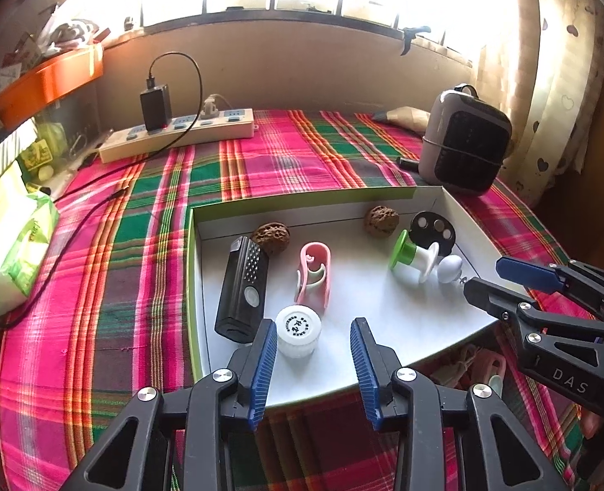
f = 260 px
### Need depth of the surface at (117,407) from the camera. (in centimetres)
10.7 centimetres.

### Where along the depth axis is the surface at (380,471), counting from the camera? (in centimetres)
9.8 centimetres.

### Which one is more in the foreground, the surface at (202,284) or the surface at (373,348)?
The surface at (373,348).

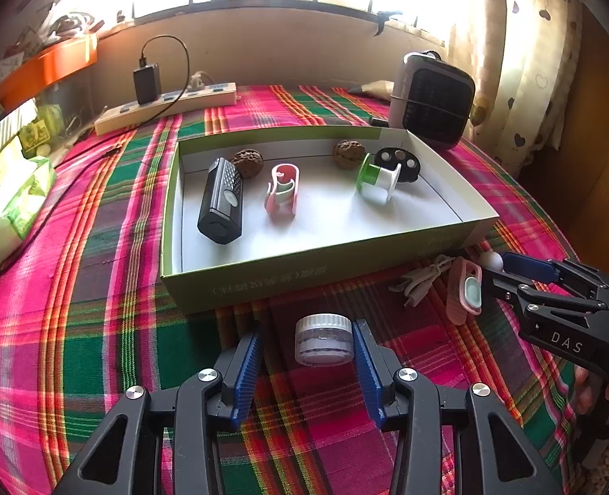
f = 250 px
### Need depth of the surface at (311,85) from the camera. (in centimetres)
52.9 centimetres.

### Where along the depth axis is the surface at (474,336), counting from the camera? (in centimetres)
13.2 centimetres.

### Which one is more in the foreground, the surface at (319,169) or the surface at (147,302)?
The surface at (147,302).

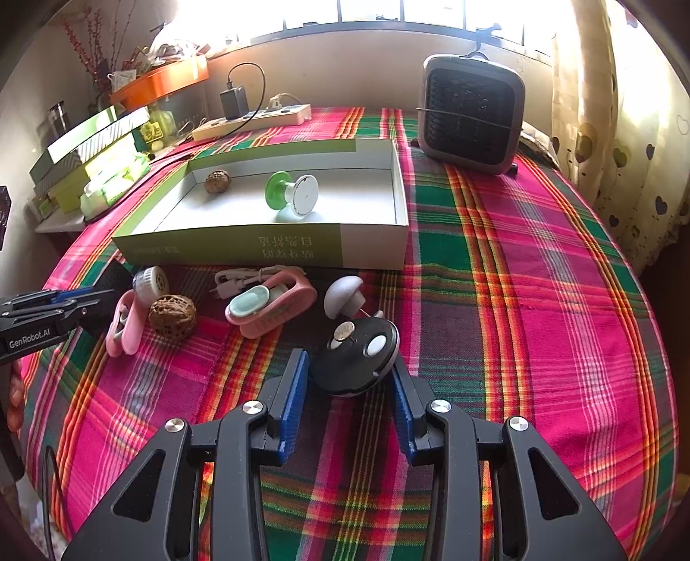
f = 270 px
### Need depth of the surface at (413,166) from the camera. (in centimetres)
26.2 centimetres.

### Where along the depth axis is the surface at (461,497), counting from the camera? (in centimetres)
4.2 centimetres.

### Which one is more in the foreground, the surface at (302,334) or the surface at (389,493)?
The surface at (389,493).

